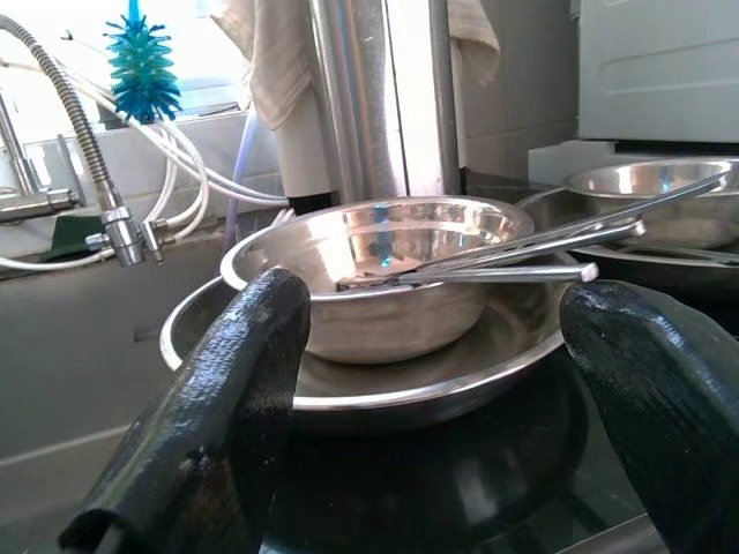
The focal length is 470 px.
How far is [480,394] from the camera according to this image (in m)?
0.144

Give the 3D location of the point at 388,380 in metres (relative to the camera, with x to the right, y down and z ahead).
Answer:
(0.008, 0.049, 0.201)

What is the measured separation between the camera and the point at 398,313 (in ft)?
0.572

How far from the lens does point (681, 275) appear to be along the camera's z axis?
20.9cm

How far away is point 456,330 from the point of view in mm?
195

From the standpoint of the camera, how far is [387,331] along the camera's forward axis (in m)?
0.181

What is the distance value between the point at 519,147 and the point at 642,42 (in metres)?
0.251

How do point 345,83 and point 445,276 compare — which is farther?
point 345,83

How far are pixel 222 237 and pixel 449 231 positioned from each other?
1.184 ft

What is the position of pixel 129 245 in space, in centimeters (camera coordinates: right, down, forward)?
(-21.2, -2.0, 40.7)

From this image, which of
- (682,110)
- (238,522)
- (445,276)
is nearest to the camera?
(238,522)

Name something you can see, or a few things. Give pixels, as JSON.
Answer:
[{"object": "wide steel plate", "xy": [381, 387]}]

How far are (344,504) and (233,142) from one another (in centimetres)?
49.5

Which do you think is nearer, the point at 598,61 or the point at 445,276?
the point at 445,276

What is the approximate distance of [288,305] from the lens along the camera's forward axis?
85mm

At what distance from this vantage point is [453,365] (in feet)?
0.673

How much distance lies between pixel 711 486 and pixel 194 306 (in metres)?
0.204

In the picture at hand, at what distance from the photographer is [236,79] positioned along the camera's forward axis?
1.989 feet
